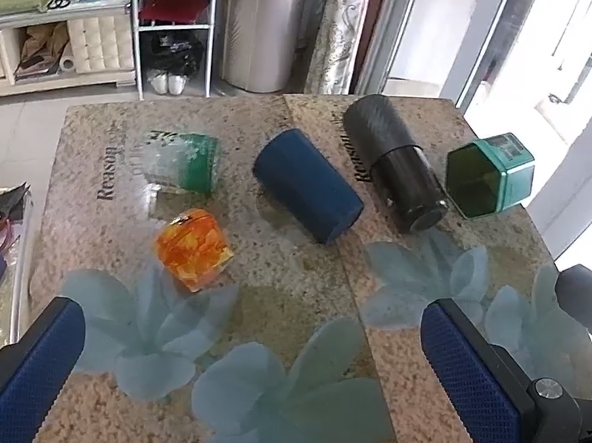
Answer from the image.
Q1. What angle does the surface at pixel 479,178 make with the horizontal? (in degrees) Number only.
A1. 87

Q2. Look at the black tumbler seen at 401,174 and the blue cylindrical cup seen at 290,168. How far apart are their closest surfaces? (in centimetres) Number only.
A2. 5

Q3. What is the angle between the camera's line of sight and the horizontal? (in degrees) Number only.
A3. 52

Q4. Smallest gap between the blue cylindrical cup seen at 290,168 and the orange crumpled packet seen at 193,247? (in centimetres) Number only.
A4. 9

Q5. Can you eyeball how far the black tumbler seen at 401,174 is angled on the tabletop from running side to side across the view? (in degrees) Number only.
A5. 69

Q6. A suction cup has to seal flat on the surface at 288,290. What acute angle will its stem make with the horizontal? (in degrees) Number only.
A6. 90

